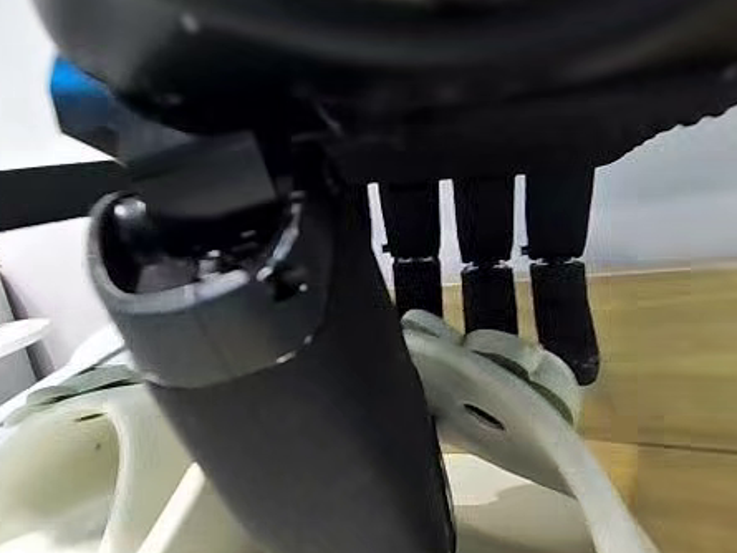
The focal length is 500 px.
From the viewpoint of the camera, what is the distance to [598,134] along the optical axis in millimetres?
63

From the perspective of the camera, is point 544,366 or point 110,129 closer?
point 110,129

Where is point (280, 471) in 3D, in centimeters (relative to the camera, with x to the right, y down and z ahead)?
(-1.2, 2.7, 7.0)

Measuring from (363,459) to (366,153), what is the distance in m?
0.043

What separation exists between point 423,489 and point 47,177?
128 millimetres

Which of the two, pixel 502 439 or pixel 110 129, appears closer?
pixel 110 129

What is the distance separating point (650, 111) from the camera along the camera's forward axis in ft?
0.194

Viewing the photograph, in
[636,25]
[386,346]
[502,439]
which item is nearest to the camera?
[636,25]

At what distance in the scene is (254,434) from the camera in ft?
0.218

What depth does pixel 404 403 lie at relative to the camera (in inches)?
3.00

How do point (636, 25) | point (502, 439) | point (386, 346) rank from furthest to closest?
point (502, 439) → point (386, 346) → point (636, 25)

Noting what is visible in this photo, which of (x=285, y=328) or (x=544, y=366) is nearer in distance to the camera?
(x=285, y=328)

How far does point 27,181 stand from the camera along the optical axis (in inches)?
5.56

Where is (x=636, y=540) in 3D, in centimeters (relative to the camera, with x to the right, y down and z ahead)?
(4.8, 4.7, 8.2)

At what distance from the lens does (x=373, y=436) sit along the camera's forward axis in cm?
7.2

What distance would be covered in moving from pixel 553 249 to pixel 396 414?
0.268 feet

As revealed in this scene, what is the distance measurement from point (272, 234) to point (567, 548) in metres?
0.110

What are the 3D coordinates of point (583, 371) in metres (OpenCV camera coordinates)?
(0.055, 0.024, 0.122)

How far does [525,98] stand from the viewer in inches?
2.22

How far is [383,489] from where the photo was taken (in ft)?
0.250

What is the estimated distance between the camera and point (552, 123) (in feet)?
0.198
